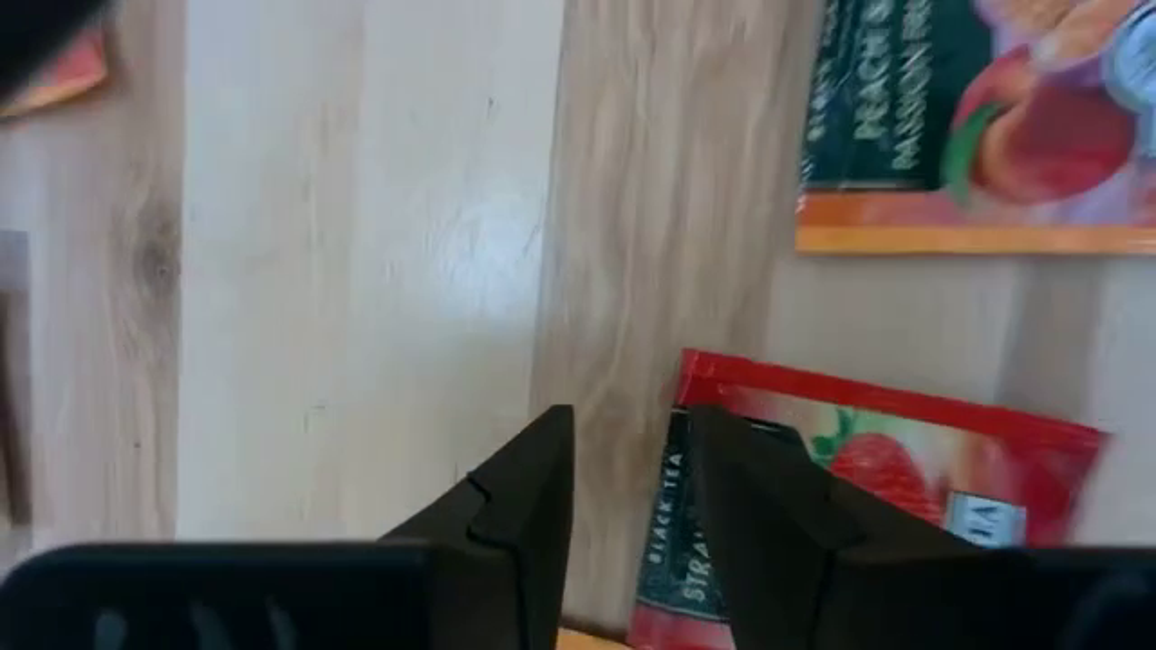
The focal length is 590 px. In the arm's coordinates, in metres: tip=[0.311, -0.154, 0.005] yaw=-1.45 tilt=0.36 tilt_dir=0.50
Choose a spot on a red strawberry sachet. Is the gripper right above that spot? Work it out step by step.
Red strawberry sachet: pixel (958, 459)
Spot straight below the gripper: (638, 424)
Error right in the image ≈ 0.061 m
Error up in the image ≈ -0.005 m
Image right, in the arm's axes = (cos(yaw), sin(yaw)) = (cos(-1.45), sin(-1.45)) = (0.121, -0.993)
Image up, in the arm's axes = (-sin(yaw), cos(yaw)) = (0.993, 0.121)
Move = error right × image right + error up × image up = 0.061 × (0.121, -0.993) + (-0.005) × (0.993, 0.121) = (0.002, -0.061) m
Target = tip + move = (0.311, -0.154) + (0.002, -0.061) = (0.313, -0.215) m
Length of the move = √(0.002² + (-0.061)²) = 0.061 m
Lined up (within 0.02 m)? 0.061 ≥ 0.02, so no
